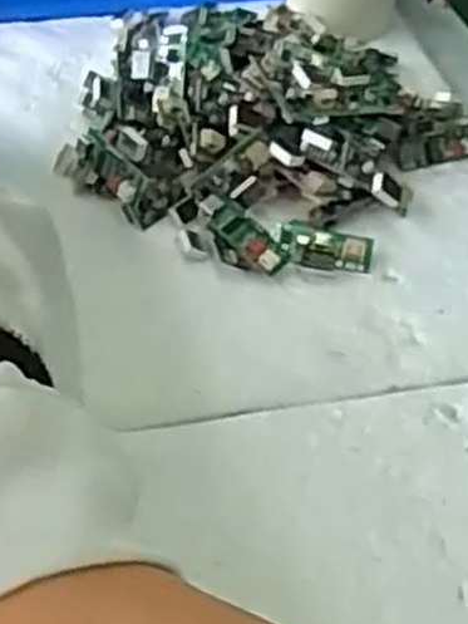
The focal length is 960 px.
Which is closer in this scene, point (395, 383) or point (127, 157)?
point (395, 383)

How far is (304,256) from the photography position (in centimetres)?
37.1

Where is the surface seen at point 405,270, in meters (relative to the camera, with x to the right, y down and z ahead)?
(0.066, -0.016, 0.378)

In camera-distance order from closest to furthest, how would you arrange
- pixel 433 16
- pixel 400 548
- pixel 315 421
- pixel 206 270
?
pixel 400 548
pixel 315 421
pixel 206 270
pixel 433 16

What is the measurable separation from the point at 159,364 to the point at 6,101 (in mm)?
183

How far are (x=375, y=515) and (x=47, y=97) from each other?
0.257 metres

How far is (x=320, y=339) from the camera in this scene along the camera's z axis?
1.146ft

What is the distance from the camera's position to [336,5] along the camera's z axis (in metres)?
0.488

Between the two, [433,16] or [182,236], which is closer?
[182,236]

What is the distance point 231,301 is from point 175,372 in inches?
1.59

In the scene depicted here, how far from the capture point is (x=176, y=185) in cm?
39.1

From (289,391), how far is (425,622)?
8.8cm

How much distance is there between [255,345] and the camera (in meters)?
0.346

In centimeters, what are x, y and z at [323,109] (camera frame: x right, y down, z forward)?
(3.7, -8.4, 39.7)

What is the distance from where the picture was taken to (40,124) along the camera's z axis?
0.434m

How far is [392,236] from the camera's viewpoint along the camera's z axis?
39.2 cm

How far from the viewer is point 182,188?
391 millimetres

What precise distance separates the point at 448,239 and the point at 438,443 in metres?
0.102

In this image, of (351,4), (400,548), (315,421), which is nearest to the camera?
(400,548)

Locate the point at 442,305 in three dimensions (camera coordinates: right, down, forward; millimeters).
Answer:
(77, -3, 365)

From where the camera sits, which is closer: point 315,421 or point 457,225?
point 315,421

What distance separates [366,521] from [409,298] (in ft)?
0.325

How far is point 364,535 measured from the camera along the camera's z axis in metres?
0.297
